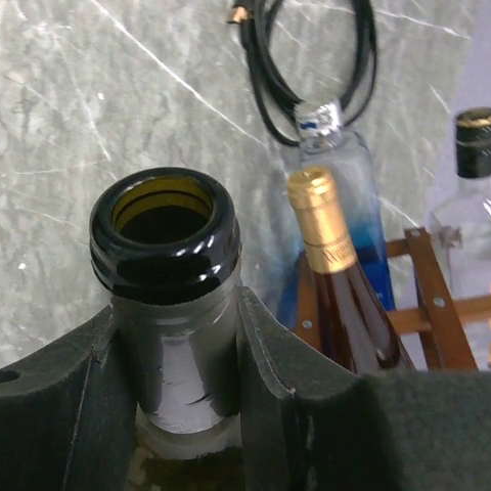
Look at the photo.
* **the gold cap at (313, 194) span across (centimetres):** 3
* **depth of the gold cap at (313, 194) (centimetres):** 26
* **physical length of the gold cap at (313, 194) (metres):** 0.07
